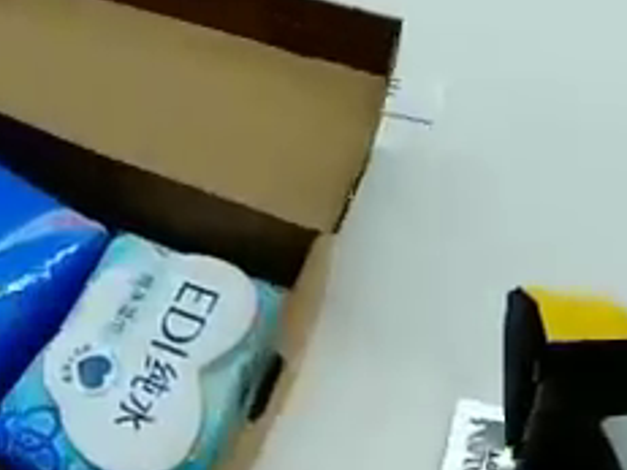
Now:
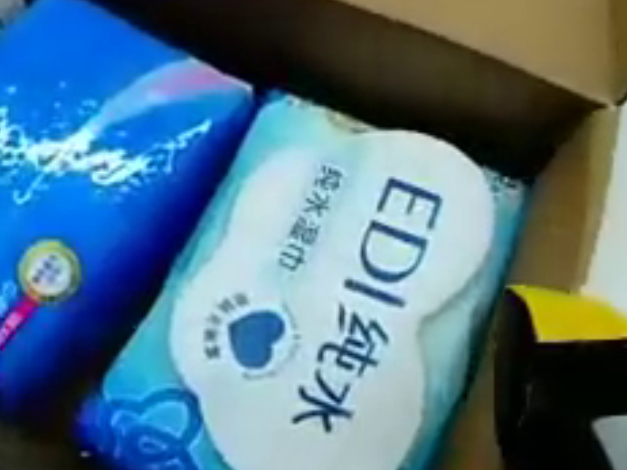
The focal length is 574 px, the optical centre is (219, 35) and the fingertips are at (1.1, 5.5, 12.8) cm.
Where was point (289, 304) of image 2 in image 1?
[115, 353]
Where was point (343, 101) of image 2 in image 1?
[163, 235]
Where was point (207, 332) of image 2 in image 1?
[64, 366]
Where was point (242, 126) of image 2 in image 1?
[99, 251]
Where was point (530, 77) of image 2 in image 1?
[271, 217]
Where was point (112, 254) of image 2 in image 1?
[11, 325]
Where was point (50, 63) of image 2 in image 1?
out of view
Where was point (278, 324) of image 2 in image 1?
[107, 364]
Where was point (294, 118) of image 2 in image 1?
[131, 247]
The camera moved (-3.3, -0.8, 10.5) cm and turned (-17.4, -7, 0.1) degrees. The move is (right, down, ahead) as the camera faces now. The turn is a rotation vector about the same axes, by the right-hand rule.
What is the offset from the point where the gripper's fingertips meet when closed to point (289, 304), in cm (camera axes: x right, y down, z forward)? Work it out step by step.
In image 1: (115, 353)
Lens distortion: too large to triangulate
Depth ≈ 13.7 cm
Right of the camera ≈ 1.8 cm
Down from the camera ≈ 7.0 cm
From the fingertips = (right, down, depth) - fingertips = (1.8, 7.0, 13.7) - (1.1, 5.5, 12.8) = (0.7, 1.5, 0.9) cm
Would closing now pinch that exact spot? maybe
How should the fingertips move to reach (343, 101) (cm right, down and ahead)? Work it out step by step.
In image 1: (163, 235)
Lens distortion: small
With the camera's turn undone = (163, 235) rotated by (17.4, 7, -0.1) degrees = (235, 53)
Shift in x = 235 - 343 = -108 px
Pixels from centre = 235 - 219 = 16 px
Depth = (focal length * move right - pixels from centre * move ahead) / shift = (574 * (-3.3) - 16 * 10.5) / (-108) = (-1894.2 - 168) / (-108) = -2062.2 / (-108) = 19.1 cm
Right of the camera = (x - centre x) * depth / focal length = (343 - 219) * 19.1 / 574 = 4.1 cm
Down from the camera = (y - centre y) * depth / focal length = (101 - 35) * 19.1 / 574 = 2.2 cm
From the fingertips = (right, down, depth) - fingertips = (4.1, 2.2, 19.1) - (1.1, 5.5, 12.8) = (3.0, -3.3, 6.3) cm
Would closing now pinch that exact spot? no
